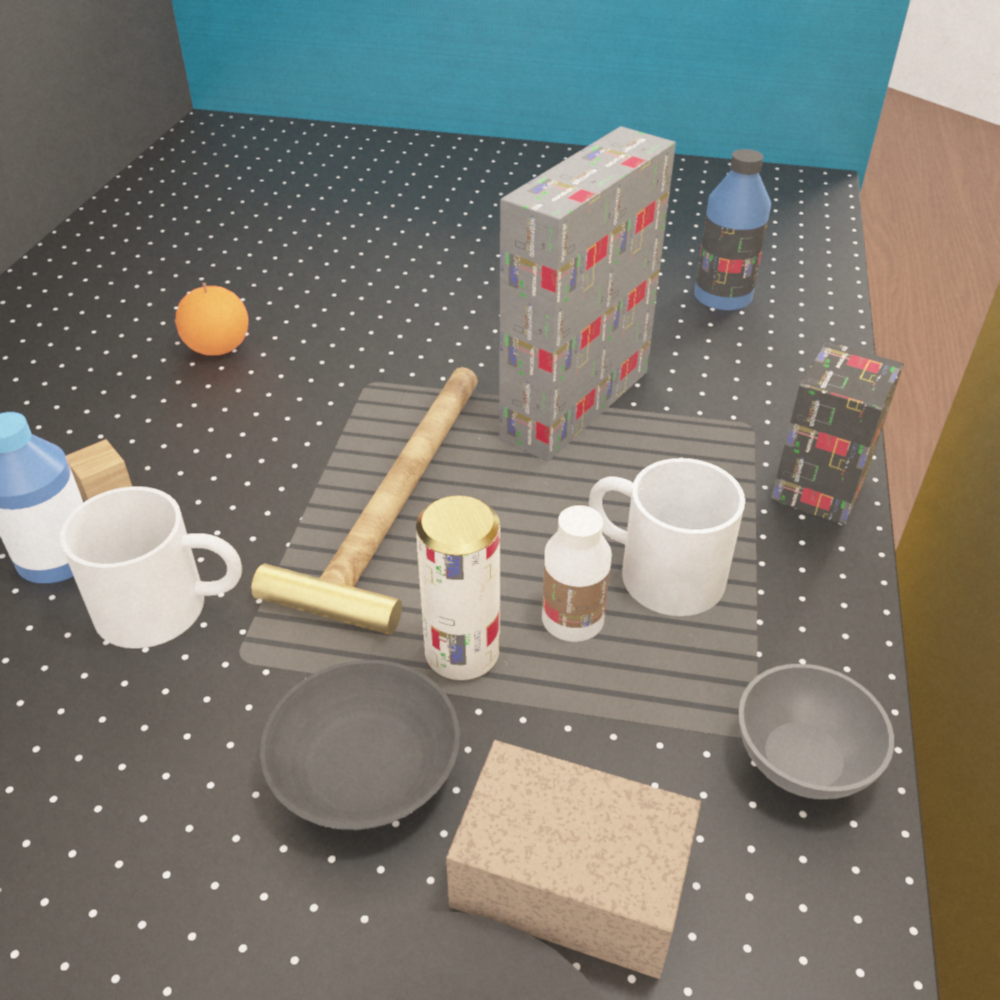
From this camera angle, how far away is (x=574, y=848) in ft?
1.802

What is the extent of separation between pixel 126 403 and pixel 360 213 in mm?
427

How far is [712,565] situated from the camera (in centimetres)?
72.0

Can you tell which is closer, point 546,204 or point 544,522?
point 546,204

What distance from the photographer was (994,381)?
4.452 ft

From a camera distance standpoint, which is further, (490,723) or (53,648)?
(53,648)

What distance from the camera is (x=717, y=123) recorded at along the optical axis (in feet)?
4.345

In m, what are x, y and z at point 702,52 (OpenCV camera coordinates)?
(0.257, -0.567, 1.270)

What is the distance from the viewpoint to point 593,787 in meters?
0.577

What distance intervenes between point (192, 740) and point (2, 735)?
0.128 metres

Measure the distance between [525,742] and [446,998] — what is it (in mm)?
172

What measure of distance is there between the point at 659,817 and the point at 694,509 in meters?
0.281

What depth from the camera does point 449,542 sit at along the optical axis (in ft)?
2.028

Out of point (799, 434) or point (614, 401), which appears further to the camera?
point (614, 401)

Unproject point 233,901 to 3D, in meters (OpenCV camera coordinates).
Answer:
(-0.156, 0.235, 0.588)

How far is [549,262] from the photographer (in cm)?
75.4

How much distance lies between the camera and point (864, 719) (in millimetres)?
655
